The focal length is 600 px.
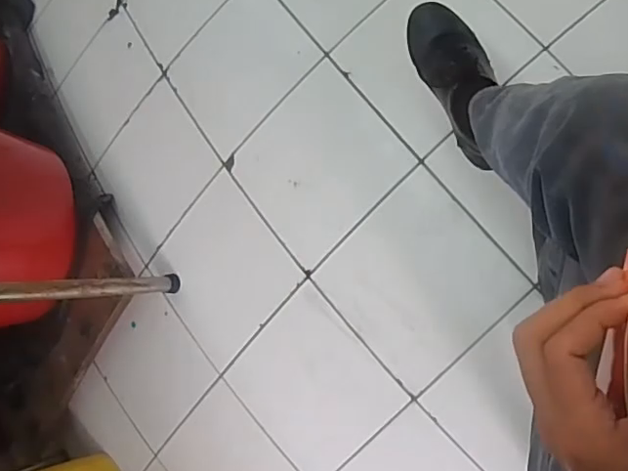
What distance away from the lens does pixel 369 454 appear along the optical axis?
42.42 inches

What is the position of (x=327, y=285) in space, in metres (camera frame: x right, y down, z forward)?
(0.025, 0.090, 1.116)

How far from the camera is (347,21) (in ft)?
3.73

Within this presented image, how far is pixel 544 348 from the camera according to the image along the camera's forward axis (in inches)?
9.37

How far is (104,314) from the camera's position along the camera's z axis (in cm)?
116.5

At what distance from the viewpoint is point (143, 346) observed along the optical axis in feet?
4.38

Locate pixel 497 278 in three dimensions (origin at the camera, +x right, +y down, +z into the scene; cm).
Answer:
(30.3, 7.1, 95.9)

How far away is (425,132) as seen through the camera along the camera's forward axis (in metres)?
1.05

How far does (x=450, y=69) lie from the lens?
805 mm

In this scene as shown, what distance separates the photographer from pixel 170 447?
1312 mm

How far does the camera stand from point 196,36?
51.68 inches

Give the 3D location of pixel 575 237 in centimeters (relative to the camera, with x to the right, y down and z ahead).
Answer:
(17.0, 0.1, 36.5)
